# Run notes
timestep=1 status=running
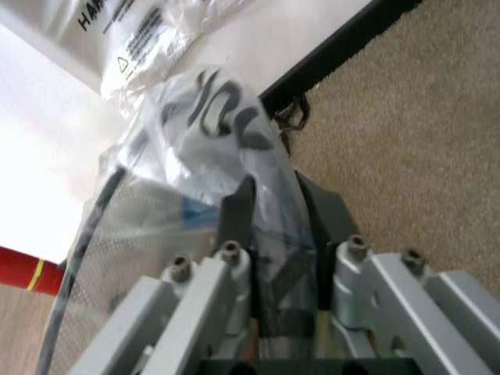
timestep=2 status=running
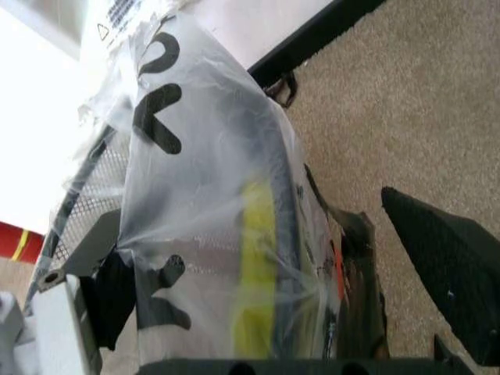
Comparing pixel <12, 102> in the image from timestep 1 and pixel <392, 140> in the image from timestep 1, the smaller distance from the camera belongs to pixel <392, 140> in the image from timestep 1.
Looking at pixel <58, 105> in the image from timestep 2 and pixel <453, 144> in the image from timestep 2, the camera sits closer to pixel <453, 144> in the image from timestep 2.
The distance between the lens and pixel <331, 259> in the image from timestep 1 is 9.6 cm.
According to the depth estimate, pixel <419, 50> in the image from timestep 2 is 35.2 cm from the camera.
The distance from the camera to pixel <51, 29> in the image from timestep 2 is 34.9 cm.
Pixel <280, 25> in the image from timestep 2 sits 41.5 cm from the camera.
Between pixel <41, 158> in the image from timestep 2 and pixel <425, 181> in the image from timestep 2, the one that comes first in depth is pixel <425, 181> in the image from timestep 2.
